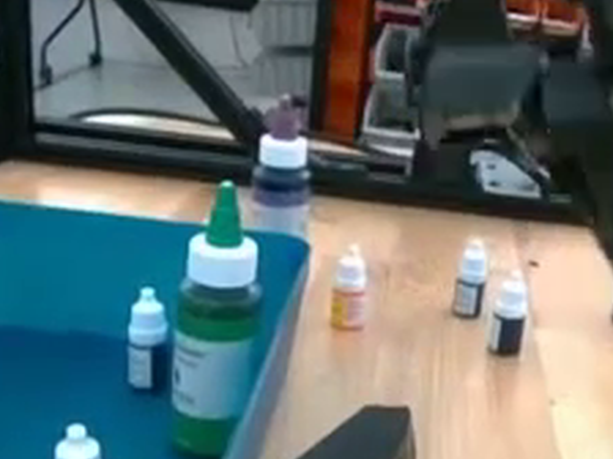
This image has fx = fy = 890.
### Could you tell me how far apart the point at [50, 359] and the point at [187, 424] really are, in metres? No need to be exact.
~0.11 m

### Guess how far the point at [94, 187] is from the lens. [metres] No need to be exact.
~0.73 m

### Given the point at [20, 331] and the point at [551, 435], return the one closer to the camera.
the point at [551, 435]

